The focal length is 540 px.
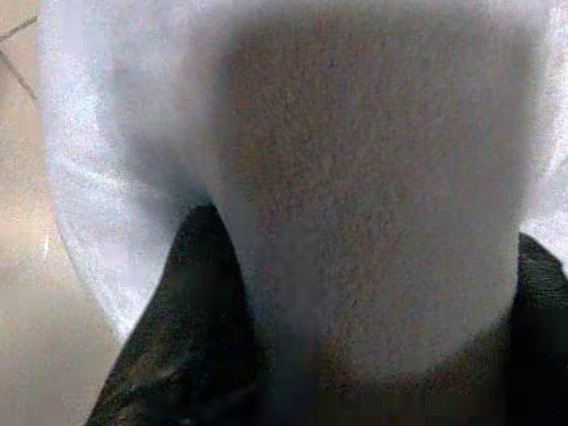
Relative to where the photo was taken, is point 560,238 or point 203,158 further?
point 560,238

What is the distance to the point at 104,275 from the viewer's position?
4.35 inches

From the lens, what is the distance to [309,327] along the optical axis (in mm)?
62

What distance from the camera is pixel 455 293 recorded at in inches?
2.41

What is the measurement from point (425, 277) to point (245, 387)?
2.4 cm

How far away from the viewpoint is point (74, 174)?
10.3 cm

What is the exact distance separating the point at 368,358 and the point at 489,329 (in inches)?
0.60

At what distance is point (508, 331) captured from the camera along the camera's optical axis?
0.211ft

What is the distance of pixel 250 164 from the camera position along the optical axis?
0.061m

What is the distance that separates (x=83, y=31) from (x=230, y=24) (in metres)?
0.035

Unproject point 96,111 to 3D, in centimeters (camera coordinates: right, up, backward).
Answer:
(-3.1, 1.7, -9.0)

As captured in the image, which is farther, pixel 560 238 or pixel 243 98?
pixel 560 238

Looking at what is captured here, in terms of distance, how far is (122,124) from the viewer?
0.086 metres

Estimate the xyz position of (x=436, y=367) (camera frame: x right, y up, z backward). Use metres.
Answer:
(0.018, -0.018, -0.062)

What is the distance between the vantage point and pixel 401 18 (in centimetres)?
5.7

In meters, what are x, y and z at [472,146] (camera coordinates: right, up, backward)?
(0.021, 0.007, -0.059)

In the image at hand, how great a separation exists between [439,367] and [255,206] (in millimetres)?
28

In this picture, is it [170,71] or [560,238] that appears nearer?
[170,71]

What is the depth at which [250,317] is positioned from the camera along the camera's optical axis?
0.064 m

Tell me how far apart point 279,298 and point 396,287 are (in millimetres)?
13

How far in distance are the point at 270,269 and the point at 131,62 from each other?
37mm
